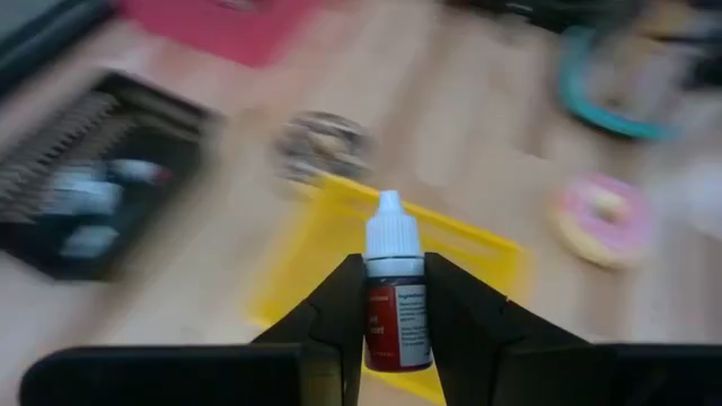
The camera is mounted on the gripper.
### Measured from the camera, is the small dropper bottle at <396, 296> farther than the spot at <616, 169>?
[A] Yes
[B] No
B

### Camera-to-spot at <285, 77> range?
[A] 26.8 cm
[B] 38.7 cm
B

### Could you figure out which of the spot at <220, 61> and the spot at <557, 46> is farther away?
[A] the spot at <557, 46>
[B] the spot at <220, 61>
A

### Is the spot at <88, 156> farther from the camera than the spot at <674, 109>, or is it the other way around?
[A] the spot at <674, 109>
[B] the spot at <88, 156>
A

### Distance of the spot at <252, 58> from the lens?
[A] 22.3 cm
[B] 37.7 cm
B

